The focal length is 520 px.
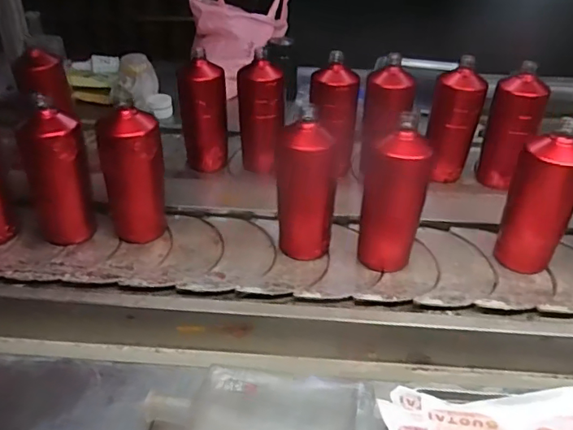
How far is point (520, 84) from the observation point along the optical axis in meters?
0.86

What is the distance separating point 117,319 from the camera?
661mm

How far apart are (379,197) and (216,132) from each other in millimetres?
405

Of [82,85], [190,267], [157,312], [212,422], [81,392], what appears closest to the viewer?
[212,422]

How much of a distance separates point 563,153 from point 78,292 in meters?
0.65

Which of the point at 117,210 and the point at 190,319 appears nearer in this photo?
the point at 190,319

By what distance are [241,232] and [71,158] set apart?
268 millimetres

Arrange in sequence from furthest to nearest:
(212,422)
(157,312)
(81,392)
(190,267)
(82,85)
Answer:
(82,85) > (190,267) > (157,312) > (81,392) > (212,422)

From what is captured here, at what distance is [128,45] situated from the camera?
1736mm

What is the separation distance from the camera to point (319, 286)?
0.70 meters

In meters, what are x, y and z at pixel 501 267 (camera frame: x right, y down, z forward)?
(0.308, 0.074, 0.755)

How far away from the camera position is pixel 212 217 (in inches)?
33.35

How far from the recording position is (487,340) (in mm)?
655

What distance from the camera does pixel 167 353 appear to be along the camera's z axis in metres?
0.67

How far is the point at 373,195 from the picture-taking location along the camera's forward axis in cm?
68.8

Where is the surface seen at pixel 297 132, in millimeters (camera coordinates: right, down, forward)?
(14, -108, 685)

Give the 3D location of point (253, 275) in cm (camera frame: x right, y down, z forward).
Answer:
(-4.6, 8.3, 72.4)

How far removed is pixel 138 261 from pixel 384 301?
35.2 centimetres

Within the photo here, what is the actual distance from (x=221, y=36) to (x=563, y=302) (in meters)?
0.97

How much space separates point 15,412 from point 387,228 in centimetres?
48.7

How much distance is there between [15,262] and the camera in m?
0.75

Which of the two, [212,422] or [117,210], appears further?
[117,210]

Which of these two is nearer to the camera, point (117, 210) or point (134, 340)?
point (134, 340)
